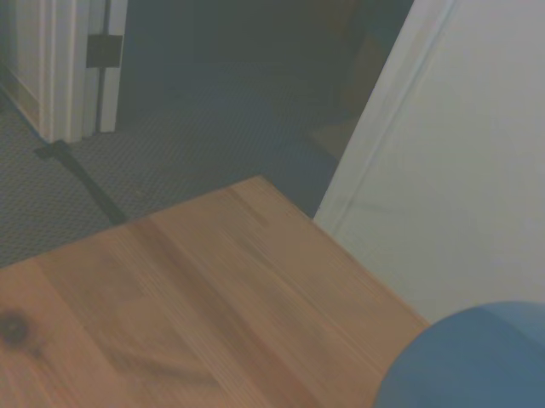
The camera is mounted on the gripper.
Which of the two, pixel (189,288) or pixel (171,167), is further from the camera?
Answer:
pixel (171,167)
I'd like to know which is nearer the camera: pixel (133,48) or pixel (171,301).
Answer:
pixel (171,301)
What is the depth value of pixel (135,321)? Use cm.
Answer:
about 35.0 cm
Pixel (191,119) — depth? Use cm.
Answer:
about 200.0 cm
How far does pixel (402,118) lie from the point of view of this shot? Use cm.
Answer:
about 73.7 cm
